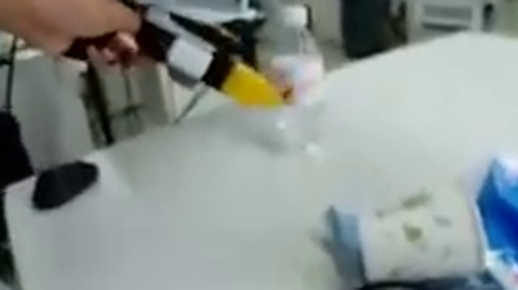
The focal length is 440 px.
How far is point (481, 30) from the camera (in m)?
2.693
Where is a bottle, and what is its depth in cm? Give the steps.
Position in the image: (295, 67)
Edges: (290, 4), (302, 148)
Size in pixels = √((302 - 290)² + (148 - 4)²) = 144 px
Physical size ≈ 17.7 cm
Distance from the camera = focal length × physical size / size in pixels = 440 × 17.7 / 144 = 54.1 cm
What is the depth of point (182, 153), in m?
0.575
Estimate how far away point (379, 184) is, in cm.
46.9
